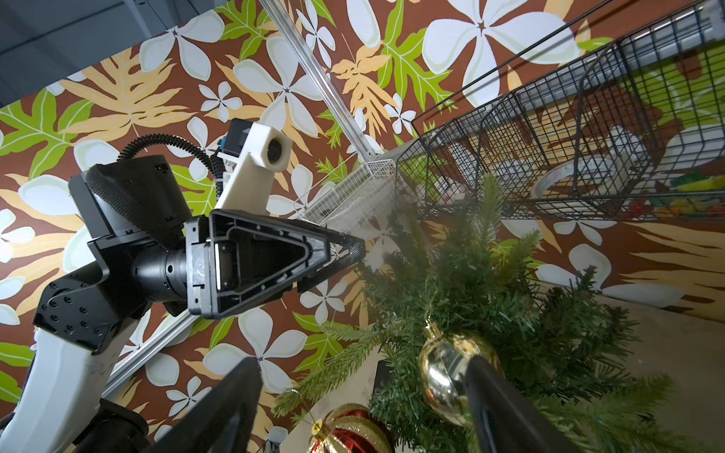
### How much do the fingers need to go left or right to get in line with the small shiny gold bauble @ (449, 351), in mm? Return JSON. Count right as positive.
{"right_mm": 58}

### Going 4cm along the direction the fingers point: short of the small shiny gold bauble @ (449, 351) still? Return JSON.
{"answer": true}

